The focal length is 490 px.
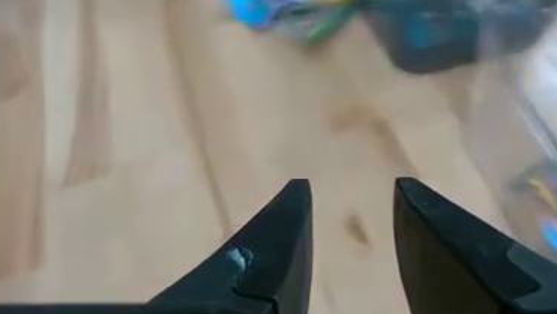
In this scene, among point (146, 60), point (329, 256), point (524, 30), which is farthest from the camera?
point (146, 60)

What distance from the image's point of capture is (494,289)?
6.1 centimetres

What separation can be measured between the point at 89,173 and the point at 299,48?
0.17 metres

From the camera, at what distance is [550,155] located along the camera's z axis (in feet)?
0.96

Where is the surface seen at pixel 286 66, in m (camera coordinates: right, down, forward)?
(0.006, -0.066, 0.355)

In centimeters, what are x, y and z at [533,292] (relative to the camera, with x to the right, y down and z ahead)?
(3.2, 1.7, 5.9)

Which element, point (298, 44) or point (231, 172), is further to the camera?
point (298, 44)

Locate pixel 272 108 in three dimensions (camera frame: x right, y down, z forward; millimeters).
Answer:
(-3, -33, 335)

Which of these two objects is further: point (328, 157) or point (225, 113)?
point (225, 113)

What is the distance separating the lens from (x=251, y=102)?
339mm

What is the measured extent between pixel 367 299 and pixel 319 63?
0.568 feet

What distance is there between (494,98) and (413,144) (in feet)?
0.23

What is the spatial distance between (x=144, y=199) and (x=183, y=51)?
12.6 centimetres

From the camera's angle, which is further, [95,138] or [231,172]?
[95,138]

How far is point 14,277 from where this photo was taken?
0.932ft

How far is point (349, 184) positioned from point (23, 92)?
0.24m

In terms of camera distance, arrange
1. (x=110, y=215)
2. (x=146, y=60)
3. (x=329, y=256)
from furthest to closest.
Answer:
(x=146, y=60) → (x=110, y=215) → (x=329, y=256)

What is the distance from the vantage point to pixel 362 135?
0.32m

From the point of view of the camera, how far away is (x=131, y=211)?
0.986 ft

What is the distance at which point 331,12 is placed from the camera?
368mm

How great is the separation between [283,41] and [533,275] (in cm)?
32.6

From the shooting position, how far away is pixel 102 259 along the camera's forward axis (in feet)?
0.94

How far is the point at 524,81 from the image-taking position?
1.077 feet
